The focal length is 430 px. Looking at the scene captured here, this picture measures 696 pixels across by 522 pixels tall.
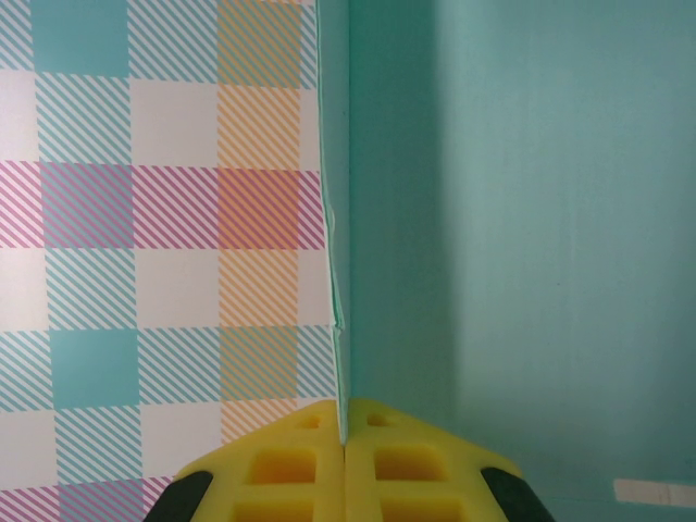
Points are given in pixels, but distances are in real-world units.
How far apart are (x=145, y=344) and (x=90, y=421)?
10.5cm

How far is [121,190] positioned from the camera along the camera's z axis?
1.463ft

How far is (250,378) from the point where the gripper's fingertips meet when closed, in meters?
0.423

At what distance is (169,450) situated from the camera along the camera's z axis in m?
0.484

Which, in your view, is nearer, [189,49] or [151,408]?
[189,49]

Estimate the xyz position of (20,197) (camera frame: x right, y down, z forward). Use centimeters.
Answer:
(-32.9, -6.6, 43.1)

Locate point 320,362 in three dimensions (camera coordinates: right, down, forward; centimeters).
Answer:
(-2.5, 11.7, 49.9)

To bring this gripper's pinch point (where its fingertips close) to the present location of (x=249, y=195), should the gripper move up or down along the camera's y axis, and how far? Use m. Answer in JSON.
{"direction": "up", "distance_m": 0.109}

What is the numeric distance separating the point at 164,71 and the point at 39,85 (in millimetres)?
122

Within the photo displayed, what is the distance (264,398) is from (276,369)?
0.038 metres

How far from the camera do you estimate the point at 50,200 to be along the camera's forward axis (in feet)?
1.431

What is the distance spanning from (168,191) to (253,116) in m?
0.122

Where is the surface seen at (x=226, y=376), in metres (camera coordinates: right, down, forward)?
(-0.131, 0.130, 0.485)

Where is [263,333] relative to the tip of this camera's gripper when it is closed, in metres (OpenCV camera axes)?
(-0.090, 0.046, 0.393)

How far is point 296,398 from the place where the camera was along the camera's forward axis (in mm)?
501

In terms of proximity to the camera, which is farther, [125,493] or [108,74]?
[125,493]

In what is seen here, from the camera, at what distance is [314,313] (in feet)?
1.615

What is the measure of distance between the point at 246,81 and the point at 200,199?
135 mm

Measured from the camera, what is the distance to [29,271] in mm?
441

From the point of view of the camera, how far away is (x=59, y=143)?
1.415 ft

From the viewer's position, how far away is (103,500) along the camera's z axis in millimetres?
479

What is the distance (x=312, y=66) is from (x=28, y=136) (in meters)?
0.299

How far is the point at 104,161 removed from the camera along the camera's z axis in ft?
1.444

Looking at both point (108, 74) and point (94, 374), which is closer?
point (108, 74)
